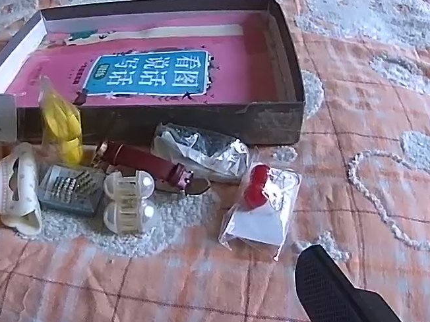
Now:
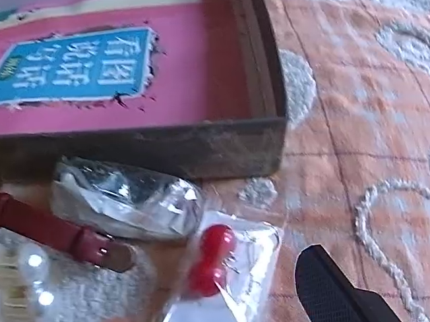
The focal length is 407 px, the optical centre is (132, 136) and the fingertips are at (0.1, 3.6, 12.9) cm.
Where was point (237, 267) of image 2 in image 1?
[275, 191]
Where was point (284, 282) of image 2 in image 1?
[303, 204]
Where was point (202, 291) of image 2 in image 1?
[253, 202]
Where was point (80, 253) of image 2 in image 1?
[173, 181]
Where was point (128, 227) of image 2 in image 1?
[203, 168]
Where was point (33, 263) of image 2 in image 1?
[145, 182]
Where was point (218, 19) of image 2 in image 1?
[255, 47]
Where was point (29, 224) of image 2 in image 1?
[139, 161]
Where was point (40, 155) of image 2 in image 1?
[136, 126]
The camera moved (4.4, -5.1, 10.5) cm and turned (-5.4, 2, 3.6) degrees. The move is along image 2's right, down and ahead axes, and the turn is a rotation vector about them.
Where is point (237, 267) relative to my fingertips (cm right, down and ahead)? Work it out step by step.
Same point in image 1: (275, 191)
Lens distortion: noticeable, but triangulation still works here
With the camera's turn undone = (275, 191) rotated by (5.4, -2, -3.6) degrees = (260, 143)
Disparity in y = 143 − 267 = -124 px
Pixels from centre = 143 − 136 = 7 px
Depth = (focal length × move down − pixels from centre × move ahead) / disparity = (407 × (-5.1) − 7 × 10.5) / (-124) = (-2075.7 − 73.5) / (-124) = -2149.2 / (-124) = 17.3 cm
Right of the camera ≈ 4.8 cm
Down from the camera ≈ 5.9 cm
From the fingertips = (right, down, depth) − fingertips = (4.8, 5.9, 17.3) − (0.1, 3.6, 12.9) = (4.7, 2.3, 4.4) cm
If I closed now, would that point be between the fingertips? no
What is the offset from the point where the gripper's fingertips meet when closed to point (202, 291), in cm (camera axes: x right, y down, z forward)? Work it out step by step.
Same point in image 1: (253, 202)
Lens distortion: noticeable, but triangulation still works here
With the camera's turn undone = (253, 202) rotated by (5.4, -2, -3.6) degrees = (239, 156)
Disparity in y = 156 − 291 = -135 px
Pixels from centre = 156 − 136 = 20 px
Depth = (focal length × move down − pixels from centre × move ahead) / disparity = (407 × (-5.1) − 20 × 10.5) / (-135) = (-2075.7 − 210) / (-135) = -2285.7 / (-135) = 16.9 cm
Right of the camera ≈ 3.1 cm
Down from the camera ≈ 6.9 cm
From the fingertips = (right, down, depth) − fingertips = (3.1, 6.9, 16.9) − (0.1, 3.6, 12.9) = (3.0, 3.3, 4.0) cm
If I closed now, would that point be between the fingertips? no
